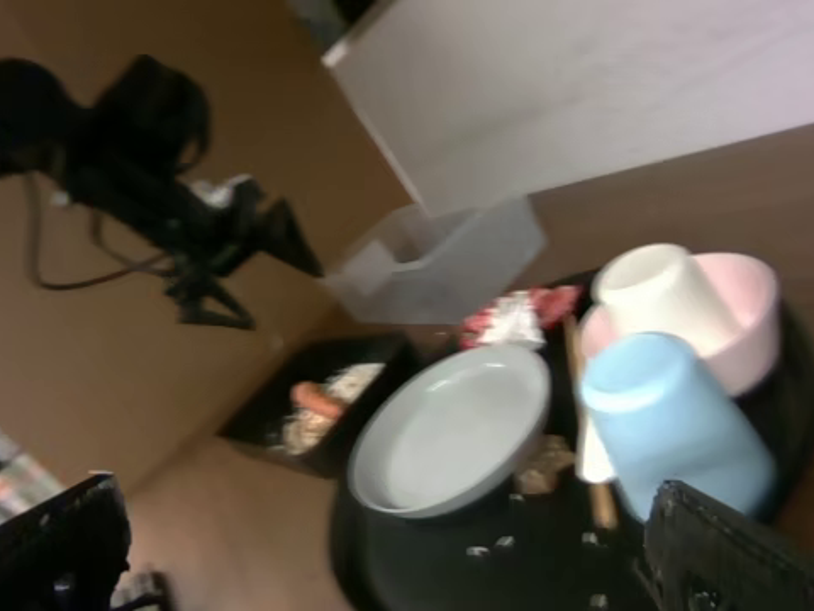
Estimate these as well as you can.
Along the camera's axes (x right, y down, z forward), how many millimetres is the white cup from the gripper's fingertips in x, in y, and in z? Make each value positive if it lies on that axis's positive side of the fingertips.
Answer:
[157, -42, 227]
